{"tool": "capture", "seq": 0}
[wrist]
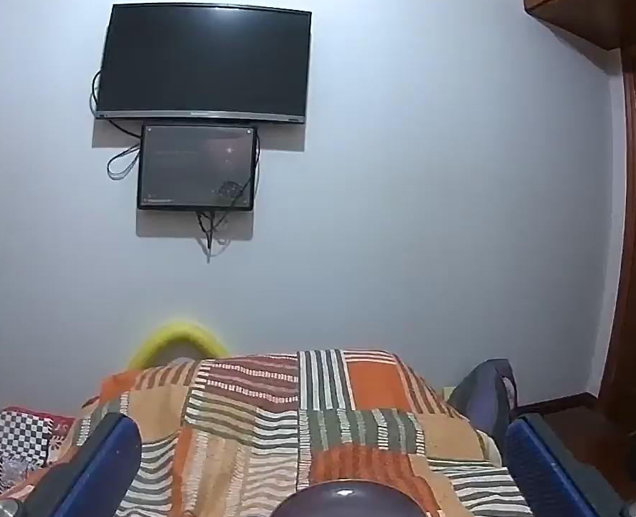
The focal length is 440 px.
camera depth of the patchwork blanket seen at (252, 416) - 0.72 m
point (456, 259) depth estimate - 1.73 m
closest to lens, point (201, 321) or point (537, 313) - point (201, 321)
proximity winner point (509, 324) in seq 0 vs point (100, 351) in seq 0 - point (100, 351) in seq 0
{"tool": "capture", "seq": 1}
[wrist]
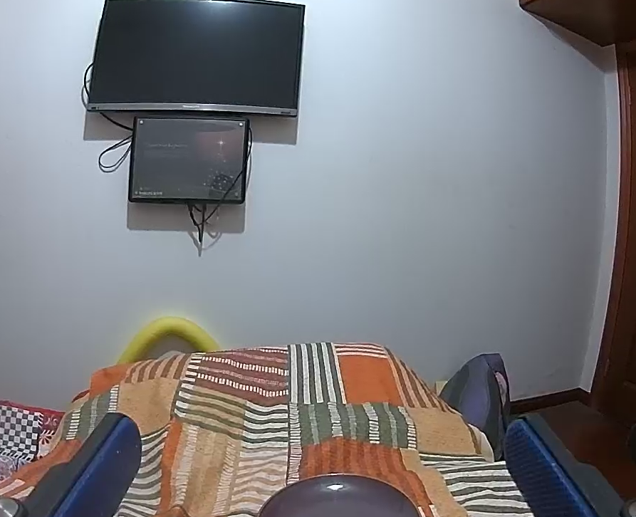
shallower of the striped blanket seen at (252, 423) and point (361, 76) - the striped blanket seen at (252, 423)
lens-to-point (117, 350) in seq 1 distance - 1.45 m
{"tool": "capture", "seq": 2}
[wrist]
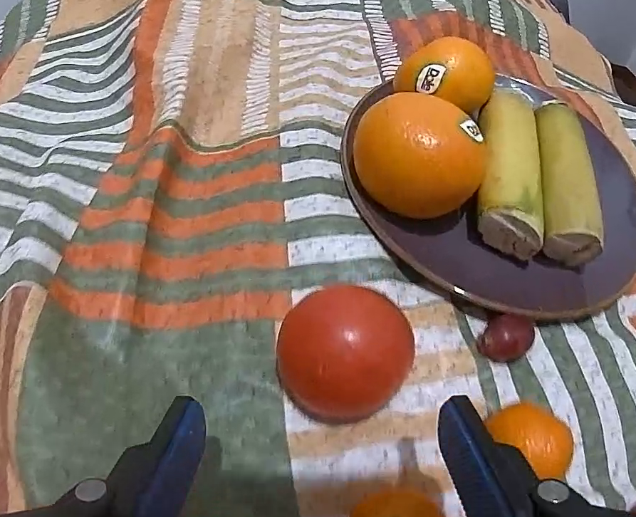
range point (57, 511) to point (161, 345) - 0.12 m
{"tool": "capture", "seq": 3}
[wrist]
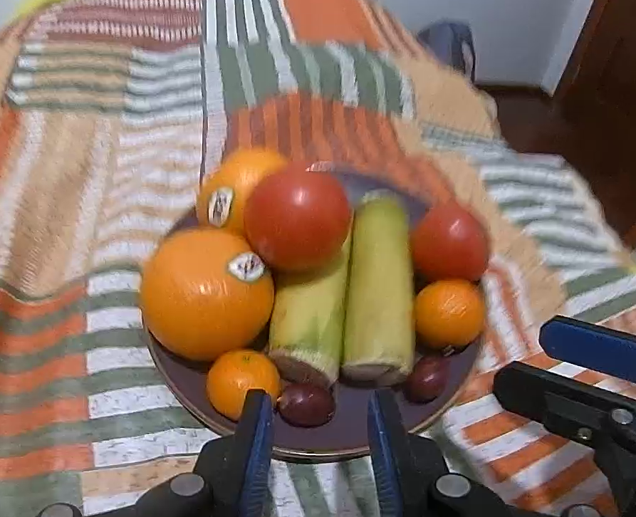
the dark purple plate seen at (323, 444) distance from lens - 0.19 m
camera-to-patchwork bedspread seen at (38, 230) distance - 0.25 m
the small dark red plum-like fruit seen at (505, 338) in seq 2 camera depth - 0.17 m
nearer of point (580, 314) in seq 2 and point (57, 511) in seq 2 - point (57, 511) in seq 2
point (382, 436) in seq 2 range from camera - 0.16 m
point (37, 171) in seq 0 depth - 1.31 m
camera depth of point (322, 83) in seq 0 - 1.53 m
